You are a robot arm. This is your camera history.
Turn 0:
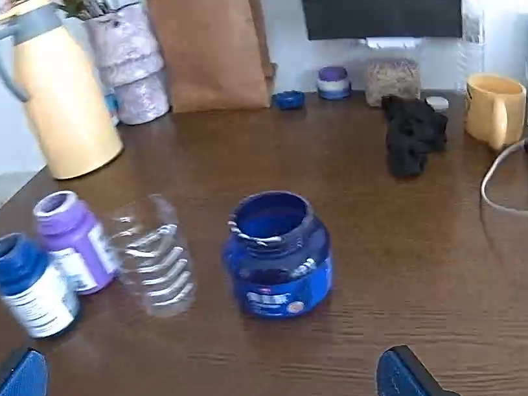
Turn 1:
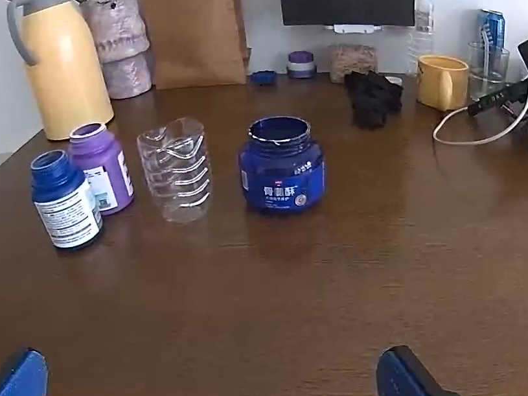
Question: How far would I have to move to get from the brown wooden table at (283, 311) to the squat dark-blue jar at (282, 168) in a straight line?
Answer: 13.7 cm.

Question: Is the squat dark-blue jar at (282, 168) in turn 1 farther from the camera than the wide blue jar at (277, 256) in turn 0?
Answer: Yes.

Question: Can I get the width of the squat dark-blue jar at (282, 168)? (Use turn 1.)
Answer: 8.7 cm.

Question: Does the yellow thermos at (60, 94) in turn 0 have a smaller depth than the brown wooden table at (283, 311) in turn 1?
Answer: No.

